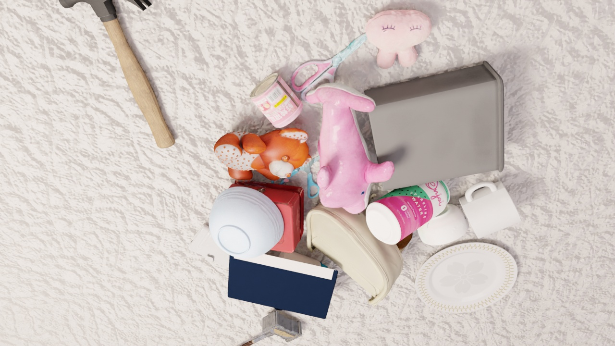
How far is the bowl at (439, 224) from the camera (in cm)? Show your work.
Edges: (423, 242), (462, 211)
Actual size ≈ 10.5 cm
Apparent size = sqrt((462 - 423)^2 + (242 - 211)^2) = 50 px
Focal length ≈ 440 px
Distance from the camera = focal length * actual size / apparent size = 440 * 10.5 / 50 = 92.4 cm
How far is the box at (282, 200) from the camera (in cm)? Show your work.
Edges: (230, 186), (299, 186)
Actual size ≈ 14.3 cm
Apparent size = 299 - 230 = 69 px
Distance from the camera = focal length * actual size / apparent size = 440 * 14.3 / 69 = 91.2 cm
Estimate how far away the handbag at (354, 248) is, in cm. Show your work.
Edges: (311, 209), (394, 282)
Actual size ≈ 23.7 cm
Apparent size = sqrt((394 - 311)^2 + (282 - 209)^2) = 111 px
Distance from the camera = focal length * actual size / apparent size = 440 * 23.7 / 111 = 93.9 cm
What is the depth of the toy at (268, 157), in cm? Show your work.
Edges: (214, 154), (308, 146)
Actual size ≈ 17.8 cm
Apparent size = sqrt((308 - 214)^2 + (154 - 146)^2) = 94 px
Distance from the camera = focal length * actual size / apparent size = 440 * 17.8 / 94 = 83.3 cm
